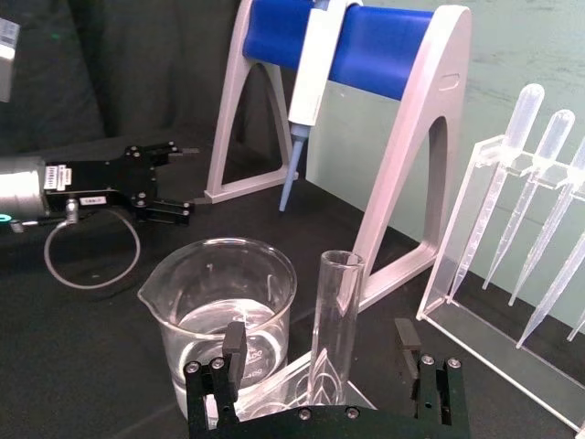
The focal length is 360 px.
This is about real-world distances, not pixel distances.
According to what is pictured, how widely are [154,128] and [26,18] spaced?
0.915 ft

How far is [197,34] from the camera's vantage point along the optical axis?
2.417 feet

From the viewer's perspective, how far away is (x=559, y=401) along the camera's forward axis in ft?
0.97

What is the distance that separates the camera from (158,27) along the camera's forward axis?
0.69m

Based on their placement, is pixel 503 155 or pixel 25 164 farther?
pixel 25 164

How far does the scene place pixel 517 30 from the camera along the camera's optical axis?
0.56 metres

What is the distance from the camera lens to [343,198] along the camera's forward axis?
0.97 meters

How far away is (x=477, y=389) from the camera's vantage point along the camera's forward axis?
305 mm

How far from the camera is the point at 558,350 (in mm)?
345

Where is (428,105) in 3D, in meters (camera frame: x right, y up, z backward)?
(0.108, 0.091, -0.284)

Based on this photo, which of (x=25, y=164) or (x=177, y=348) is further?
(x=25, y=164)

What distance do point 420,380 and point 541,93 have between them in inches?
8.65

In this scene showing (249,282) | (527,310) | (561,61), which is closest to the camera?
(249,282)

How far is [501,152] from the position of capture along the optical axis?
0.27 meters

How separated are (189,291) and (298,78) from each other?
0.22 m

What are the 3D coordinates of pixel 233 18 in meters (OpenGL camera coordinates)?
(-0.123, 0.426, -0.756)

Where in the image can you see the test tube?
(336, 311)

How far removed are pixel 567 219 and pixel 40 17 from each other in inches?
36.57
